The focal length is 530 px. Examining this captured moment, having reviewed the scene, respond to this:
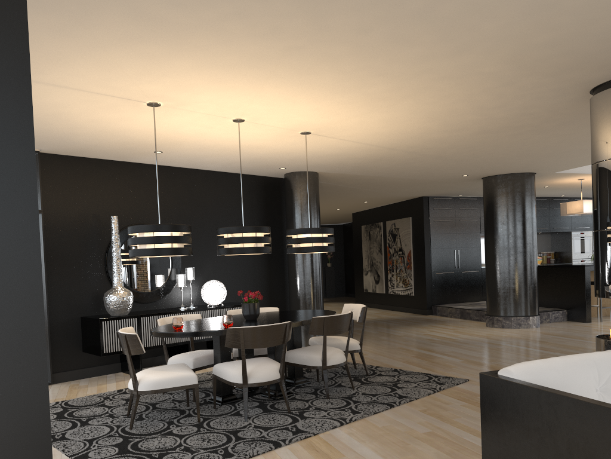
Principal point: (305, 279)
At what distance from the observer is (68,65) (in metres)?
3.64

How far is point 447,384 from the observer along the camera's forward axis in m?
5.35

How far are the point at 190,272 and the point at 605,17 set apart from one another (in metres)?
5.46

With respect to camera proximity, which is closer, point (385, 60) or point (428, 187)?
point (385, 60)

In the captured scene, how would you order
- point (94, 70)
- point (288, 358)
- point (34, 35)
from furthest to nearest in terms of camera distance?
point (288, 358) → point (94, 70) → point (34, 35)

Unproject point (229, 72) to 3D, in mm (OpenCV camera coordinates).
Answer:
(-564, -1534, 3902)

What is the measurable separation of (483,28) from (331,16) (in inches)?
39.6

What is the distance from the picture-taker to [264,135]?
5826 mm

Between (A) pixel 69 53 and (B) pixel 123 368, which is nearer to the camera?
(A) pixel 69 53

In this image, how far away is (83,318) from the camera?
6412mm

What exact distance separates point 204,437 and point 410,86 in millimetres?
3269

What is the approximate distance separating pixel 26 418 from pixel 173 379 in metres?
3.06

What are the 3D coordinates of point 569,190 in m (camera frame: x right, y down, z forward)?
(6.08, -2.06, 12.13)

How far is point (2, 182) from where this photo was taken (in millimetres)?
1298

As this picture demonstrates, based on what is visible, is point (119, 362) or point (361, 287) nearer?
point (119, 362)

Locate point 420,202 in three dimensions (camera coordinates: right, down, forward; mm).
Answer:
(2662, -1790, 12145)

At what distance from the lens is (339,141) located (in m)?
6.29

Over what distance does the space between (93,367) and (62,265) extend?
4.32 feet

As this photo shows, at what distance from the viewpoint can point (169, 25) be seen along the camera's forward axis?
3.11 metres

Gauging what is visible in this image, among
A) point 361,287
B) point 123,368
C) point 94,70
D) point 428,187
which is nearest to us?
point 94,70

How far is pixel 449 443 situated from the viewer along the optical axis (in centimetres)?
371

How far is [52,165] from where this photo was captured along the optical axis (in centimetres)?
627

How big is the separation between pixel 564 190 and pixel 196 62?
10879mm
